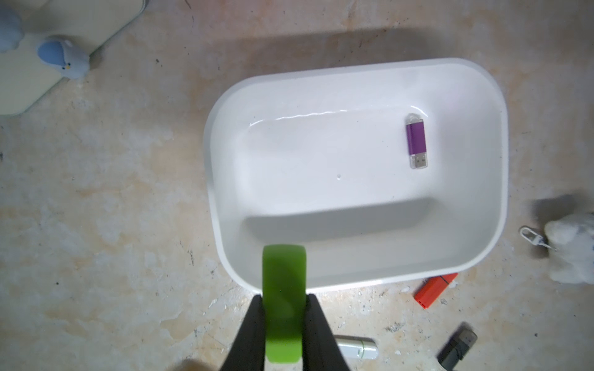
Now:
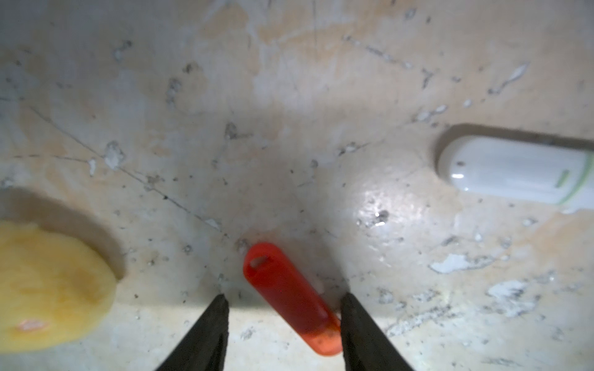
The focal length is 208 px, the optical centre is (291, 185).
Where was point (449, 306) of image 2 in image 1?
out of view
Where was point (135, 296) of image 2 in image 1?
out of view
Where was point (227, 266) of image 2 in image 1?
out of view
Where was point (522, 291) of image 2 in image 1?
out of view
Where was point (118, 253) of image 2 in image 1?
out of view
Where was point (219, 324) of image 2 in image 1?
on the gripper
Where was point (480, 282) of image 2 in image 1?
out of view
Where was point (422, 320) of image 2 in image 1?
out of view
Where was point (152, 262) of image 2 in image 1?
out of view
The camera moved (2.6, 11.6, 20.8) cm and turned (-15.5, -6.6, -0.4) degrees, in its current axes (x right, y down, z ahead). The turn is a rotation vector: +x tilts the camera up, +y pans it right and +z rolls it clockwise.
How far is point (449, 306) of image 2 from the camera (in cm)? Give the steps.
Same point in image 1: out of view, so can't triangulate
Estimated depth: about 9.2 cm
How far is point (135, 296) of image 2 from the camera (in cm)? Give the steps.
Same point in image 1: out of view, so can't triangulate
Estimated depth: about 10.2 cm
